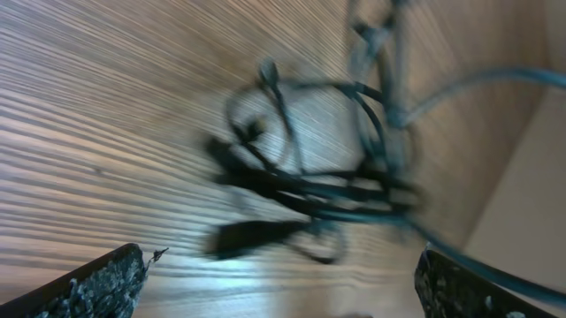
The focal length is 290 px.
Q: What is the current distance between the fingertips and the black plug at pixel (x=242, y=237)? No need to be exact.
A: About 22 centimeters from the black plug at pixel (x=242, y=237).
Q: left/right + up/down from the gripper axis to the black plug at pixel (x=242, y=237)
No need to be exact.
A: To center the black plug at pixel (x=242, y=237) on the tool axis, the gripper moves 4 centimeters left and 14 centimeters down.
